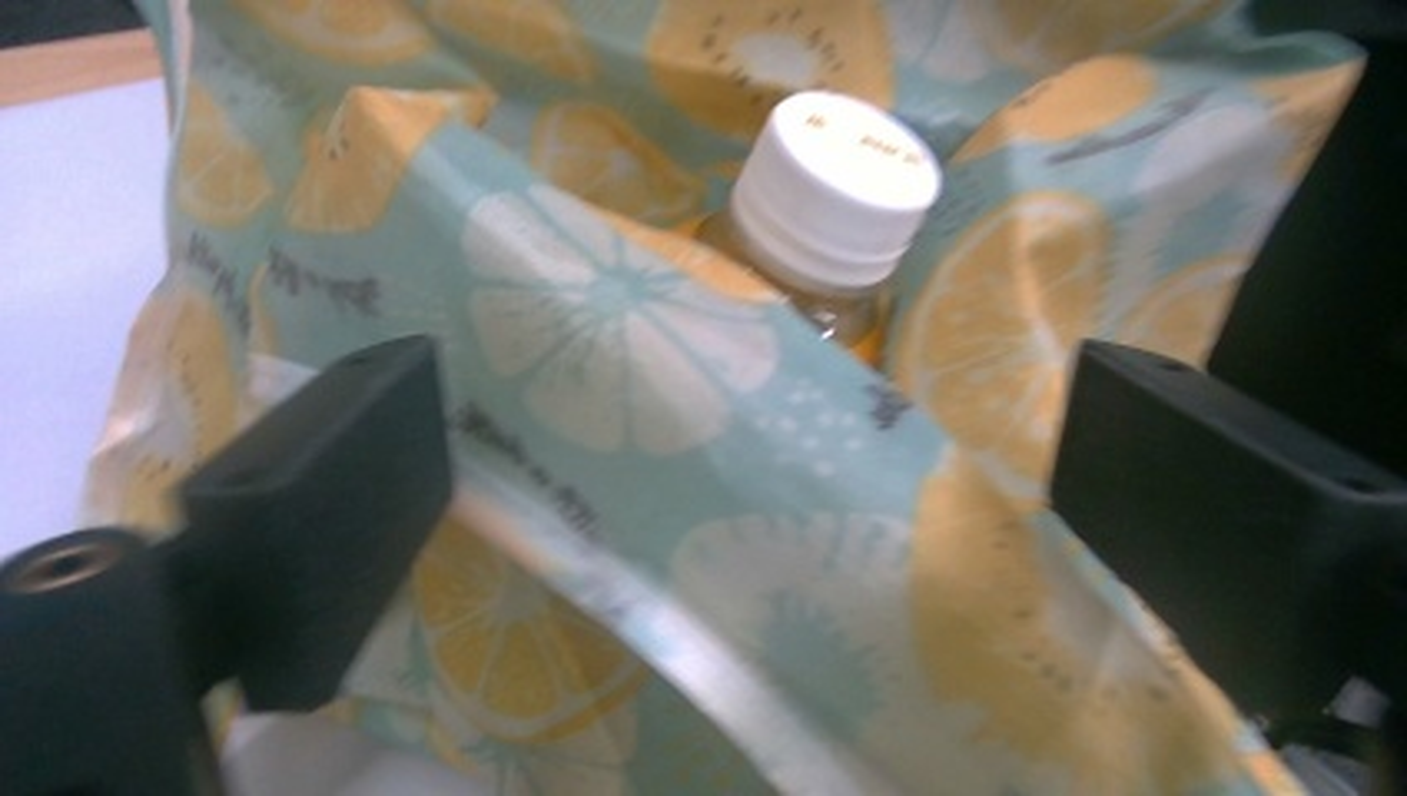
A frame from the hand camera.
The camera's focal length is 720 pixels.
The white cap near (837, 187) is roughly three centimetres across.
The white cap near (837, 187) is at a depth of eleven centimetres.
